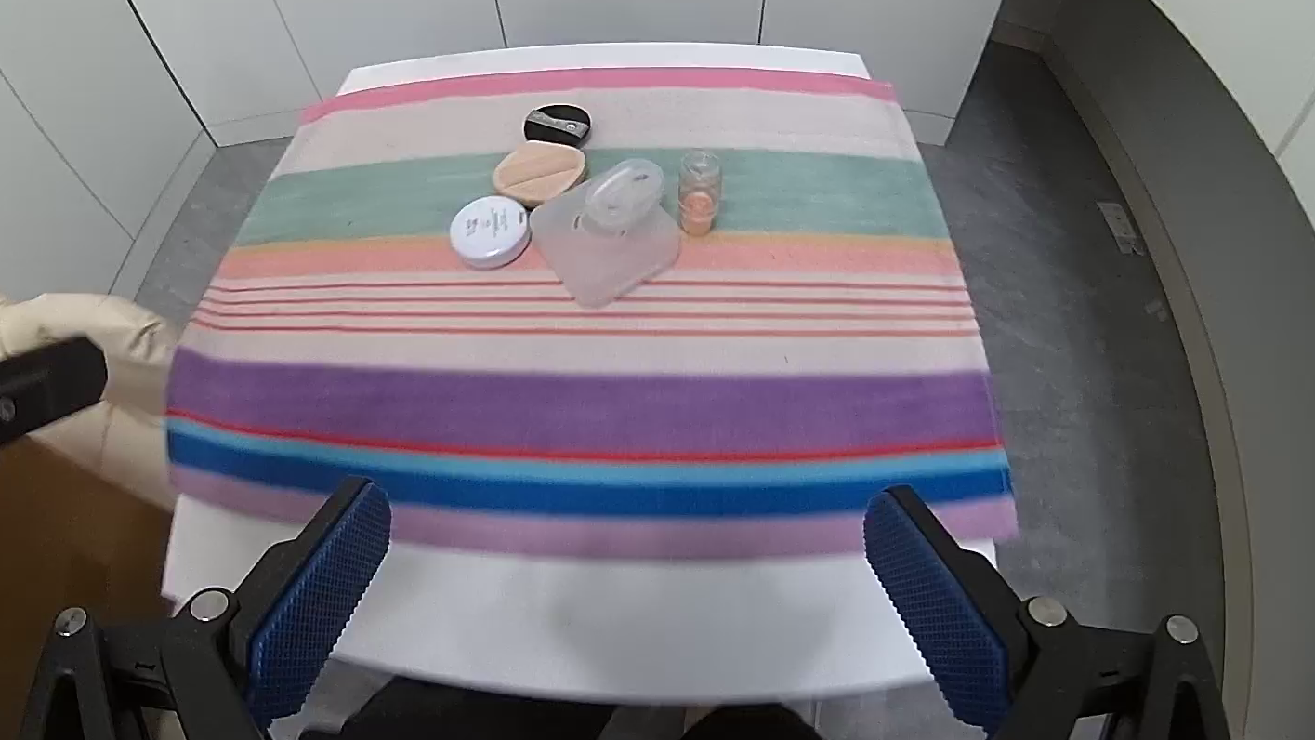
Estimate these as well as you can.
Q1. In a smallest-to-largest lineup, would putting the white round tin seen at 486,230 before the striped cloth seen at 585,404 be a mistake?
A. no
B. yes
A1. A

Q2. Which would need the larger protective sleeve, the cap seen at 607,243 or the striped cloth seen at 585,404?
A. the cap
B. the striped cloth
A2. B

